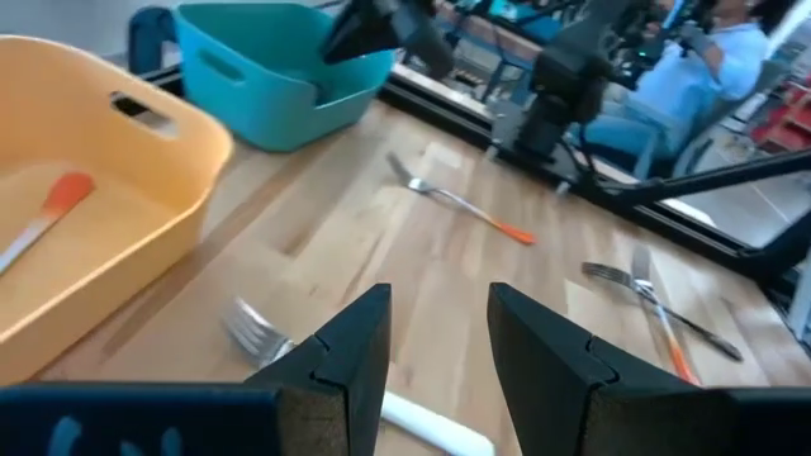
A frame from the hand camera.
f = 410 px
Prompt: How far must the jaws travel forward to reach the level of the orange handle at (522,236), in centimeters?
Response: 30.5 cm

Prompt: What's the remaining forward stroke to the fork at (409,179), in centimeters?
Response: 32.6 cm

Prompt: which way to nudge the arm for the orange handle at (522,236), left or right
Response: right

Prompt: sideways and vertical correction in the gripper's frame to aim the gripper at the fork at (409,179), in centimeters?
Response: 1.0 cm to the left, then 4.0 cm down

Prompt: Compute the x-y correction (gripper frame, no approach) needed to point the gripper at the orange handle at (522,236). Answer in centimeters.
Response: 10.8 cm to the right, then 9.5 cm down

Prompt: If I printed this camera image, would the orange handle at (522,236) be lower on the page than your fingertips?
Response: no

